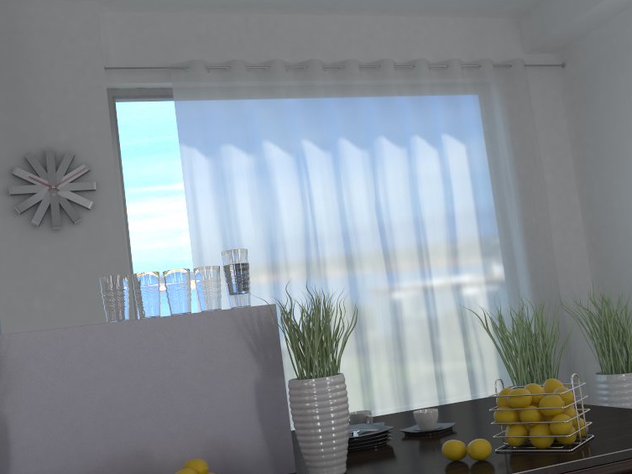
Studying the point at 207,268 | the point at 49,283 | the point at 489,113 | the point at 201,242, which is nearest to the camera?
the point at 207,268

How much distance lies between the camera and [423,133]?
5.59 meters

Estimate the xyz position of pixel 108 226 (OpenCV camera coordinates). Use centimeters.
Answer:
(-130, -6, 469)

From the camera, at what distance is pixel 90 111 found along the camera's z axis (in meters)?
4.77

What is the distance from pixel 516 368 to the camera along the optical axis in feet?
16.6

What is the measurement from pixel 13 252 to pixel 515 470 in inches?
145

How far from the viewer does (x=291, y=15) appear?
5477 mm

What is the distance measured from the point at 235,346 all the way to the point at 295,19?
4007mm

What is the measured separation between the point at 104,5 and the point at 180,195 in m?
1.33

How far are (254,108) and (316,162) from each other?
1.86 feet

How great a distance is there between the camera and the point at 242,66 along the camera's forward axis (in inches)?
204

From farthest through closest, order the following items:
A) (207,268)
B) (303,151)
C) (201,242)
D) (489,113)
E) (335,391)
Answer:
1. (489,113)
2. (303,151)
3. (201,242)
4. (207,268)
5. (335,391)

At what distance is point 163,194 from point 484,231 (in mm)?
2381

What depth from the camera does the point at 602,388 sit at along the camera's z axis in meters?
5.12

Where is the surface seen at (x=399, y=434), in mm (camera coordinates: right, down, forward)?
(265, 630, 2356)

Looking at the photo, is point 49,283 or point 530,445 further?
point 49,283

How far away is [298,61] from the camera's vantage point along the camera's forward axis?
5.44m

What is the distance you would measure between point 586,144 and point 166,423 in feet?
16.1

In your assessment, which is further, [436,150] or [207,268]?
[436,150]

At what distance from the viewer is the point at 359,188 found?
210 inches

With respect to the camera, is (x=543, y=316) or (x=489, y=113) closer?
(x=543, y=316)

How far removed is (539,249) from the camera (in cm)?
572

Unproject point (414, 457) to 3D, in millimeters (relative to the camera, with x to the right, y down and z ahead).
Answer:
(258, 579, 1932)
